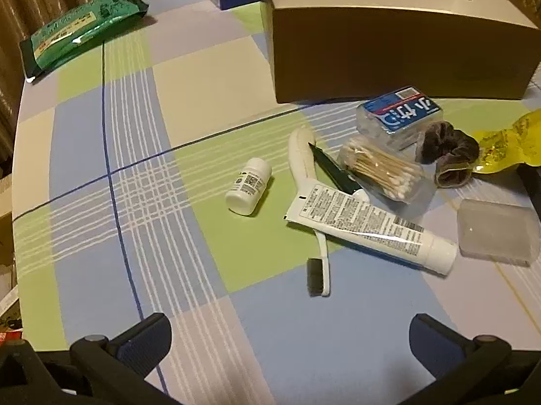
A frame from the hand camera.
How wide should I open the fingers to get around the small white bottle in mm? Roughly is fine. 26 millimetres
Please compute the straight-line distance between the blue-labelled packet at pixel (399, 114) and the yellow sachet at pixel (515, 143). Use mm. Roughly is fine. 120 millimetres
Say which is more distant from the camera: the green pack or the toothbrush. the green pack
Need to know the nearer one: the white tube or the open brown cardboard box. the white tube
